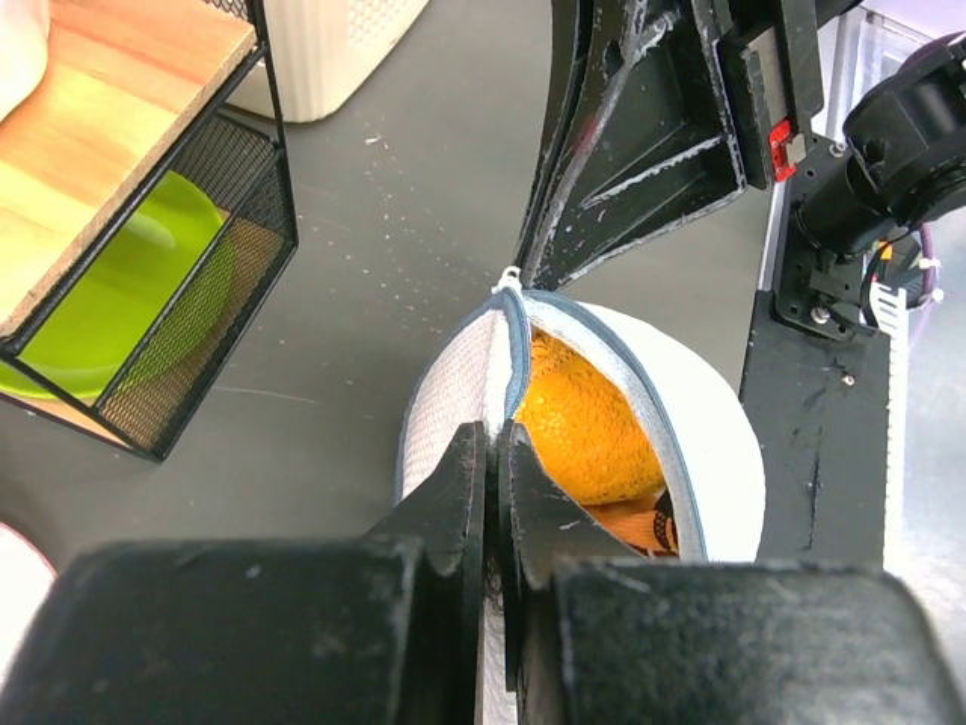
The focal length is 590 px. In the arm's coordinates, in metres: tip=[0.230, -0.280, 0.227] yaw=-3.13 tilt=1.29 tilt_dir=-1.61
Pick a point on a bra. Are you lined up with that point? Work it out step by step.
Bra: at (596, 423)
Spot straight below the gripper: (433, 541)
Offset right in the picture ≈ 0.046 m
Offset up in the picture ≈ 0.022 m
Picture right, in the arm's axes = (cos(yaw), sin(yaw)) = (cos(-3.13), sin(-3.13)) = (-1.000, -0.012)
Picture up, in the arm's axes = (-sin(yaw), cos(yaw)) = (0.012, -1.000)
Move = offset right × picture right + offset up × picture up = 0.046 × (-1.000, -0.012) + 0.022 × (0.012, -1.000) = (-0.046, -0.023) m
Target = tip + move = (0.230, -0.280) + (-0.046, -0.023) = (0.184, -0.303) m
Distance to move = √((-0.046)² + (-0.023)²) = 0.051 m
Lined up (within 0.02 m)? 0.051 ≥ 0.02, so no
